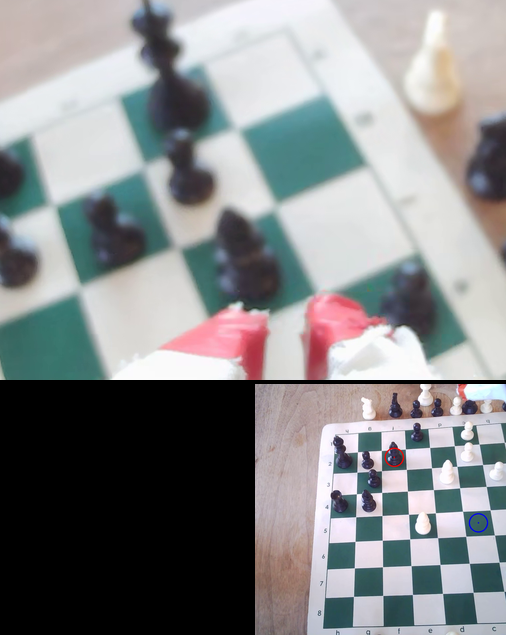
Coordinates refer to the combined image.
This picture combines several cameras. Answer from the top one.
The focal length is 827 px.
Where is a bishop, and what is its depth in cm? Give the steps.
Pixel: (243, 257)
Opposite edges: (217, 260), (272, 254)
Apparent size = sqrt((272 - 217)**2 + (260 - 254)**2) = 55 px
Real size ~ 1.6 cm
Depth = focal length * real size / apparent size = 827 * 1.6 / 55 = 24.1 cm
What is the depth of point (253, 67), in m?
0.299
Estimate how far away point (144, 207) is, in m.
0.276
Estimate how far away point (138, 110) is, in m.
0.297
